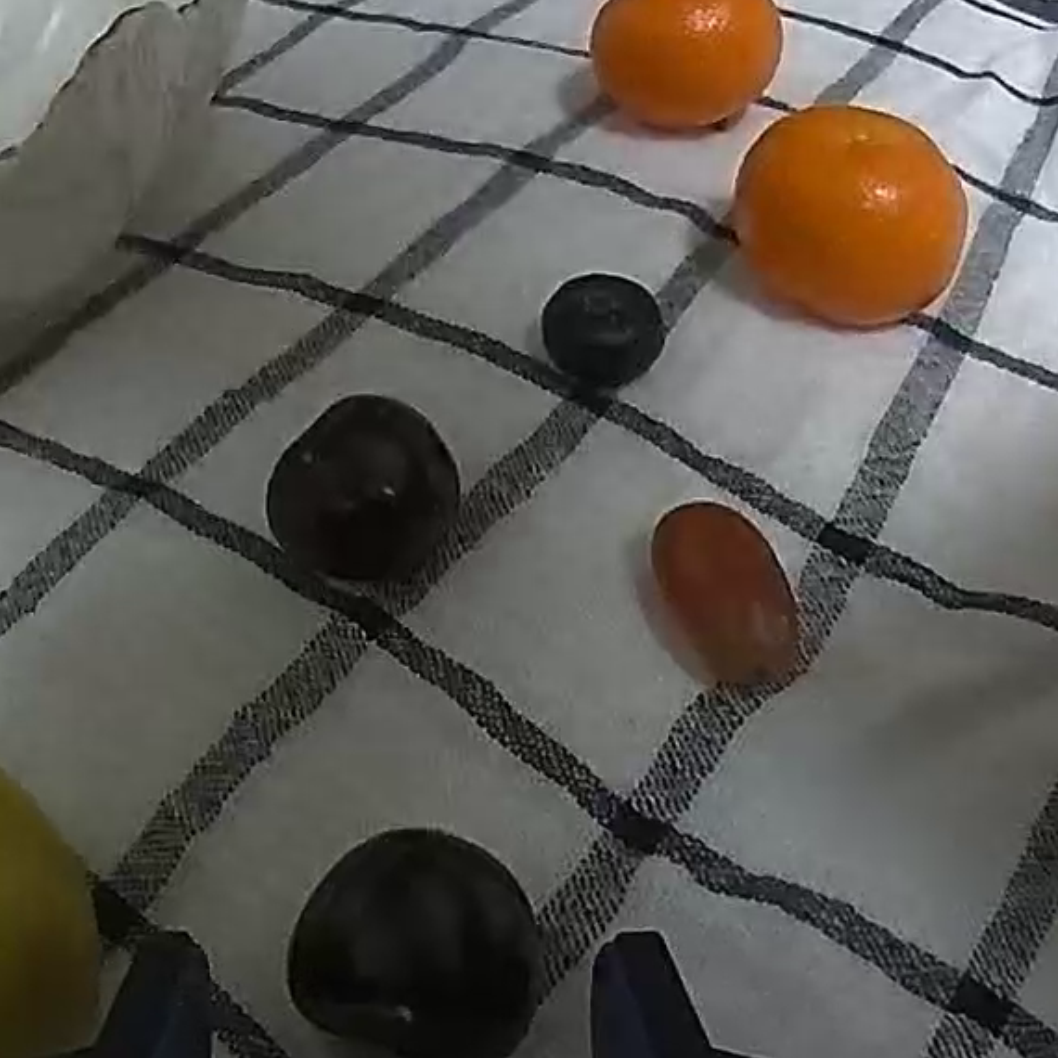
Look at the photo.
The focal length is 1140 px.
> Using pixel coordinates with the origin at the top-left corner, does the small dark round fruit @ (604, 331) have a larger x value than the dark plum?
[A] yes
[B] no
A
> A guess about which side of the dark plum the small dark round fruit @ (604, 331) is on turned out incorrect. Which side was guessed, right or left?
[A] left
[B] right
A
> If the red oblong fruit @ (724, 591) must leave the photo by the nearest side, which way does it travel, right or left?
[A] left
[B] right
B
> Compared with the right side of the image, does the left side show less or more of the red oblong fruit @ (724, 591)?
[A] less
[B] more
A
